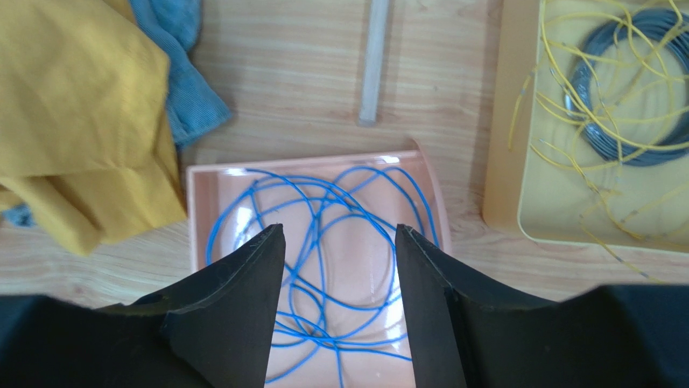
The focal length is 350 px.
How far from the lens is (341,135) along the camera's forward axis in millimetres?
272

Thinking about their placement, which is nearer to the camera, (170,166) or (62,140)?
(62,140)

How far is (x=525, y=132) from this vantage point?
0.218m

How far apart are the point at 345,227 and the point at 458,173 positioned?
0.098 meters

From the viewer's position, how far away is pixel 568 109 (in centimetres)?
27.0

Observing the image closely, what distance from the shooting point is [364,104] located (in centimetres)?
24.9

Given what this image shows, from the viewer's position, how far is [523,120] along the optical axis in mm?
223

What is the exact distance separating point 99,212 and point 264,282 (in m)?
0.173

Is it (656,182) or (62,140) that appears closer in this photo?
(62,140)

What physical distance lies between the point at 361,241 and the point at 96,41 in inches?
7.97

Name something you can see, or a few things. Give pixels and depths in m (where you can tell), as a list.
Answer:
- yellow tray (509, 162): 0.234 m
- pink tray (192, 210): 0.241 m
- loose blue cable (324, 201)

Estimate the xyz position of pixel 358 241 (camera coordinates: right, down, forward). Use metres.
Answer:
(0.014, 0.037, 0.267)

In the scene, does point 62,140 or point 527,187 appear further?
point 527,187

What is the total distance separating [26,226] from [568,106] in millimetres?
424

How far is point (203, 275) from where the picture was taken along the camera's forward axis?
0.090 metres

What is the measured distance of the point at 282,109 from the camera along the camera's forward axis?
272 millimetres

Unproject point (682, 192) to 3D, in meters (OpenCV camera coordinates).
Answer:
(0.272, -0.001, 0.273)

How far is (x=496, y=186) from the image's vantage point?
0.819 ft
